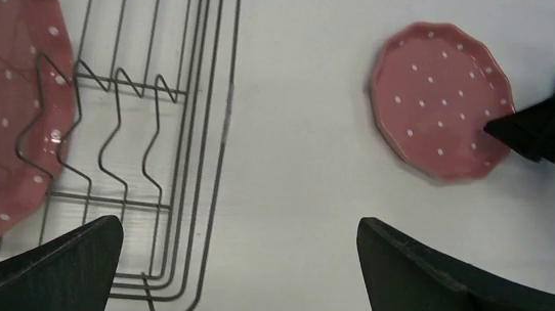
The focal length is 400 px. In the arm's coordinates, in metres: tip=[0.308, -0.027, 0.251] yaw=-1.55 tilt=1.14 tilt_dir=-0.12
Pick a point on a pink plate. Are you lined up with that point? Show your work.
Pink plate: pixel (440, 85)
Where the gripper would land if it went straight down: (176, 252)
Error right in the picture ≈ 0.300 m
Error up in the picture ≈ 0.201 m
Picture right, in the arm's axes = (cos(yaw), sin(yaw)) = (cos(-1.55), sin(-1.55)) = (0.021, -1.000)
Picture up, in the arm's axes = (-sin(yaw), cos(yaw)) = (1.000, 0.021)
Move = error right · picture right + error up · picture up = 0.300 · (0.021, -1.000) + 0.201 · (1.000, 0.021) = (0.207, -0.296) m
Goal = tip + move = (0.308, -0.027) + (0.207, -0.296) = (0.515, -0.323) m
Distance to move = √(0.207² + (-0.296)²) = 0.361 m
Lined up (within 0.02 m)? 0.361 ≥ 0.02, so no
